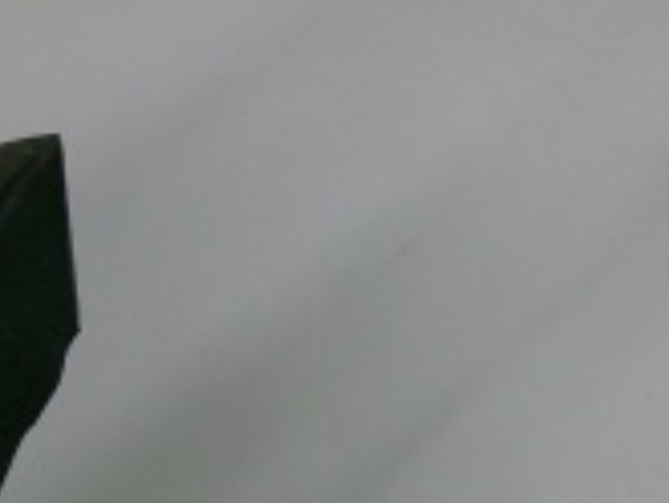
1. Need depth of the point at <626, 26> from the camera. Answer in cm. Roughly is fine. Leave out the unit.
25
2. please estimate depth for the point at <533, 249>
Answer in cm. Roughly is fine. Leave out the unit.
22
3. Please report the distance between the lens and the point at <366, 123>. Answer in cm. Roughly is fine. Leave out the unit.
22
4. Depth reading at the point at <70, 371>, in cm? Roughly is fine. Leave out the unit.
19
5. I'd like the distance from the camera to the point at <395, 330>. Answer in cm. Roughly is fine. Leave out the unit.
21
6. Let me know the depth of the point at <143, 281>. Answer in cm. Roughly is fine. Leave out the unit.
20
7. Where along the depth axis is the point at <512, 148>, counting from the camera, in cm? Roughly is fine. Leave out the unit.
23
